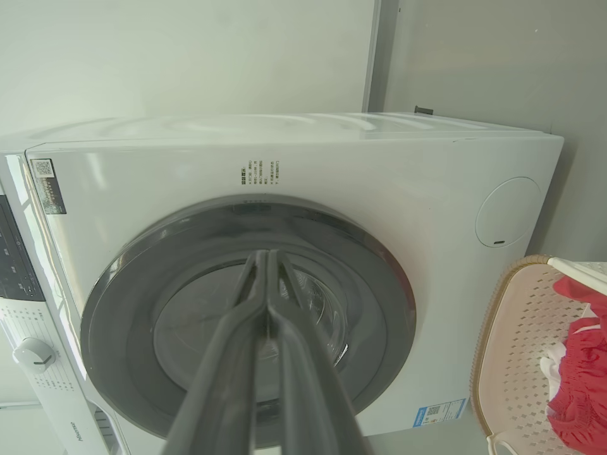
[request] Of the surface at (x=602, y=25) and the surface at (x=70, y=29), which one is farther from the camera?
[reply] The surface at (x=70, y=29)
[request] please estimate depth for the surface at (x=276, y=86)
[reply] 916 mm
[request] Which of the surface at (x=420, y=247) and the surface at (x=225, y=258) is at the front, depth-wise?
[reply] The surface at (x=225, y=258)
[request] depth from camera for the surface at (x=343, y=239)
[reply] 411 mm
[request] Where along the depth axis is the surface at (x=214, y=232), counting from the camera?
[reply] 378 mm
